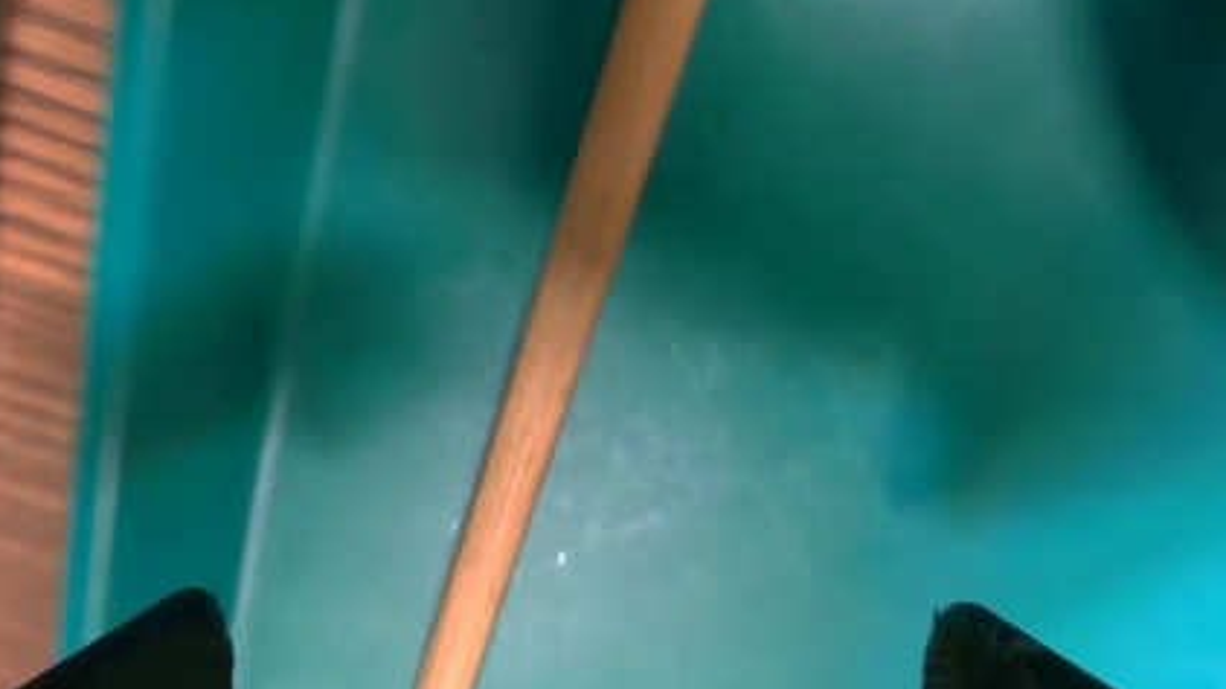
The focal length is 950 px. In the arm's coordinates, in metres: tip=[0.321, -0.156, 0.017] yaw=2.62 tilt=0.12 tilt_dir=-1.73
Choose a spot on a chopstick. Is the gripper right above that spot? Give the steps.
Chopstick: at (585, 263)
Going straight down, the gripper lands at: (581, 523)
Gap right in the image ≈ 0.000 m
Gap up in the image ≈ 0.034 m
Image right, in the arm's axes = (cos(yaw), sin(yaw)) = (cos(2.62), sin(2.62)) = (-0.867, 0.498)
Image up, in the arm's axes = (-sin(yaw), cos(yaw)) = (-0.498, -0.867)
Move = gap right · image right + gap up · image up = 0.000 · (-0.867, 0.498) + 0.034 · (-0.498, -0.867) = (-0.017, -0.029) m
Goal = tip + move = (0.321, -0.156) + (-0.017, -0.029) = (0.304, -0.185) m
Length of the move = √((-0.017)² + (-0.029)²) = 0.034 m
Lined up (within 0.02 m)? 0.034 ≥ 0.02, so no
